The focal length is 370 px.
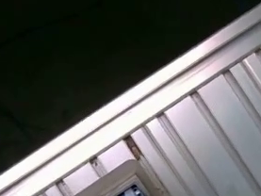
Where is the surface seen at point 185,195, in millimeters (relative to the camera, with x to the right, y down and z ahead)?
(54, 96, 360)

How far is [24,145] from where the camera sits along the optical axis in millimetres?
1175

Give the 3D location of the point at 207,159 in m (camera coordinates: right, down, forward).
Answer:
(0.076, 0.061, 0.366)

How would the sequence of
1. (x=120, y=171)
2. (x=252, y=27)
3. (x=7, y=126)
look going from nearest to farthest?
(x=120, y=171) < (x=252, y=27) < (x=7, y=126)

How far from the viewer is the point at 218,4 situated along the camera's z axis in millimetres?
1252

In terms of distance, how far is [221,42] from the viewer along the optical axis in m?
0.380

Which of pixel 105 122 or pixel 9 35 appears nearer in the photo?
pixel 105 122

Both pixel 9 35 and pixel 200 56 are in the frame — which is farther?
pixel 9 35

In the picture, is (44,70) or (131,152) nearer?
(131,152)

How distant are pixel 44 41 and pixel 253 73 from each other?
941 mm

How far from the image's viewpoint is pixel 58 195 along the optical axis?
1.169ft

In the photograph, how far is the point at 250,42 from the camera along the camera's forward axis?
0.382m

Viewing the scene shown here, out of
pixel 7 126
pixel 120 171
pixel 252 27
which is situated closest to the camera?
pixel 120 171

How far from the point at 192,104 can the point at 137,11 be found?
0.912 m

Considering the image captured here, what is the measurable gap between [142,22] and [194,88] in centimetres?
89.1

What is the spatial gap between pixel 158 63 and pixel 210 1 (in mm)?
269

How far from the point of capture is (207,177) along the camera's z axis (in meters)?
0.364

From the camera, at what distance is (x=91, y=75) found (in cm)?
120.7

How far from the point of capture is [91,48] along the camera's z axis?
3.999 ft

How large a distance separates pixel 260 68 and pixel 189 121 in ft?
0.298

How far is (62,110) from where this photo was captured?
1190 millimetres

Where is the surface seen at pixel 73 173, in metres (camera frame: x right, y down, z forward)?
(-0.055, 0.074, 0.360)
